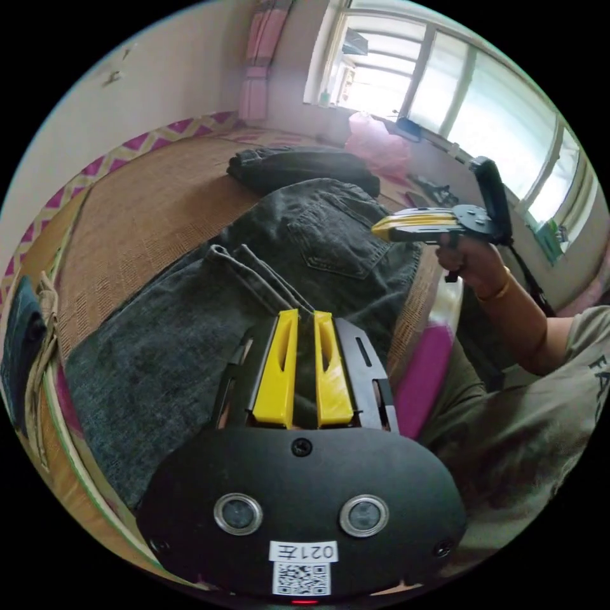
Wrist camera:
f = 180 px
At what distance from the camera does pixel (383, 325) appear? Answer in a sentence.

From the lens, pixel (383, 325) is about 246 millimeters away.

how far away is pixel (421, 283) from the camera in this shot
Answer in a sentence.

The distance from the camera to pixel (421, 283) is 336 millimeters.

Pixel (421, 283) to pixel (194, 358), how far? Answer in a sentence.

Taking depth into account, pixel (421, 283) and pixel (194, 358) are 419 millimeters apart.

how far is pixel (349, 175) from pixel (344, 396) in real life
Answer in a sentence.

Pixel (344, 396) and pixel (349, 175) sit about 601 millimeters from each other.

Say the depth of pixel (450, 202). Answer in a sentence.

Judging by eye, pixel (450, 202) is 707 millimeters from the camera.

